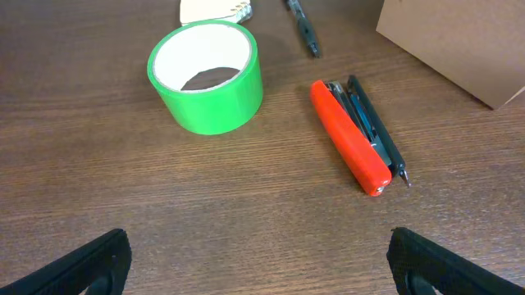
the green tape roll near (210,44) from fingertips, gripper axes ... 0.049 m to the left / 0.050 m up / 0.192 m forward
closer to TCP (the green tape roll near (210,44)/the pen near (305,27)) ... the green tape roll
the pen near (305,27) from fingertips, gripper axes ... 0.044 m to the right / 0.064 m up / 0.239 m forward
